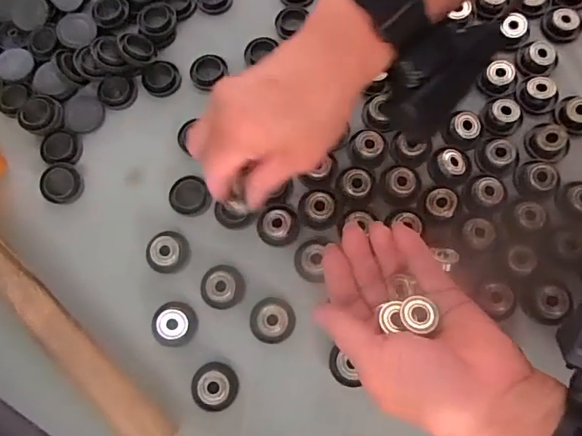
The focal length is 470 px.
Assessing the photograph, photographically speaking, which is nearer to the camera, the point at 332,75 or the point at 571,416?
the point at 571,416

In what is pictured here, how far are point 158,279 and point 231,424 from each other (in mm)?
116

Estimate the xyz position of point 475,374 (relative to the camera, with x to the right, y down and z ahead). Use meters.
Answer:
(0.088, 0.075, 0.224)

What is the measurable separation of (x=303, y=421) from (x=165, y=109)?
10.57 inches

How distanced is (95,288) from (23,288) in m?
0.046

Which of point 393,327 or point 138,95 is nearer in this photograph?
point 393,327

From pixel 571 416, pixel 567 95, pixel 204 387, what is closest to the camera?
pixel 571 416

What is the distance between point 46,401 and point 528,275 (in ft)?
1.172

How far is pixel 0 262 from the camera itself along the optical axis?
32.3 cm

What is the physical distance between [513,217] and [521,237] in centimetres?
1.5

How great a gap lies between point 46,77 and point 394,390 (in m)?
0.365

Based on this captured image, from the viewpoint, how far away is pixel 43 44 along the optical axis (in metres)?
0.403

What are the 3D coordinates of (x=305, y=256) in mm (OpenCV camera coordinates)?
(11, 28, 342)

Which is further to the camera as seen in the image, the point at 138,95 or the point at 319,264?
the point at 138,95

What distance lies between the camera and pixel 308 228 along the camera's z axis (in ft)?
1.177

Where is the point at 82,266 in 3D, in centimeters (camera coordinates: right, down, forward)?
(-15.6, 3.6, 34.9)

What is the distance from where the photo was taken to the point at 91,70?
0.391 m

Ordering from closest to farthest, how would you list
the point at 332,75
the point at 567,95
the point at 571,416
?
the point at 571,416
the point at 332,75
the point at 567,95

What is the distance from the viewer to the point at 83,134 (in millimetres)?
387

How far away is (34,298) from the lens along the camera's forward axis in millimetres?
318

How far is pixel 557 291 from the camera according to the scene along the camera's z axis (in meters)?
0.326

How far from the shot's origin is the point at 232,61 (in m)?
0.402

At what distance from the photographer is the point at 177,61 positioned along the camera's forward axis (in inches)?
15.81
